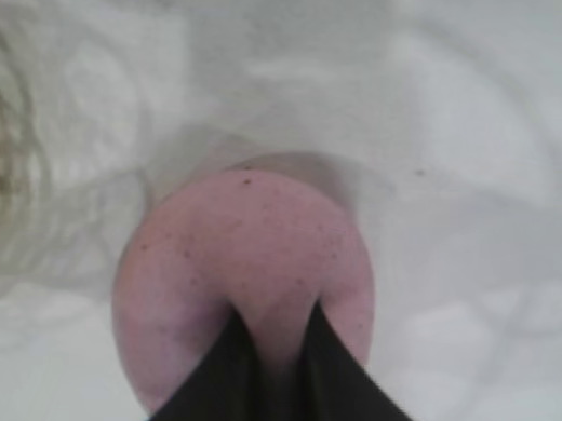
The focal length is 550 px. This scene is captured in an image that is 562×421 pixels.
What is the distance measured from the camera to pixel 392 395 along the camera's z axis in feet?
0.502

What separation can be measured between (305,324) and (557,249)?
6.8cm

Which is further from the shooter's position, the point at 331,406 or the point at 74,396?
the point at 74,396

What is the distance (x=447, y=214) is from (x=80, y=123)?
0.085 meters

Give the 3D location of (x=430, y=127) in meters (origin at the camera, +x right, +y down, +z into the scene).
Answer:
(0.033, -0.018, 0.121)

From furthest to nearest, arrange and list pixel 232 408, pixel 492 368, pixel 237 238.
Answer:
pixel 492 368 > pixel 237 238 > pixel 232 408

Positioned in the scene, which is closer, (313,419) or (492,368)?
(313,419)

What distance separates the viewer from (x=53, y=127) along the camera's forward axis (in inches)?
4.72

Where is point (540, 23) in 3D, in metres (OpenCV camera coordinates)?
(0.053, -0.038, 0.112)

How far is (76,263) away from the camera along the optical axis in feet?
0.440

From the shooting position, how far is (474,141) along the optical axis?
4.83 inches

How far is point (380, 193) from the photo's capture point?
12.8 centimetres

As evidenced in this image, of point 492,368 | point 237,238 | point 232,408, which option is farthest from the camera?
point 492,368

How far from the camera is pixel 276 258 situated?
0.372 ft

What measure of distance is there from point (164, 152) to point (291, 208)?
0.031m

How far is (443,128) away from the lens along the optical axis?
121 mm

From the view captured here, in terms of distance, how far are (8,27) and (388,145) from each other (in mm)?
82

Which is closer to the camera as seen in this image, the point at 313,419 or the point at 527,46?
the point at 313,419

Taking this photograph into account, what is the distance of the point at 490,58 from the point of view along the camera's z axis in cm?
11.5

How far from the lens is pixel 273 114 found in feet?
0.392

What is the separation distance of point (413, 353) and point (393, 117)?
0.212 feet

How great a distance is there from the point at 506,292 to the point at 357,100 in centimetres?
6.3

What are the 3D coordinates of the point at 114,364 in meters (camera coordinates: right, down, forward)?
(-0.044, 0.040, 0.147)
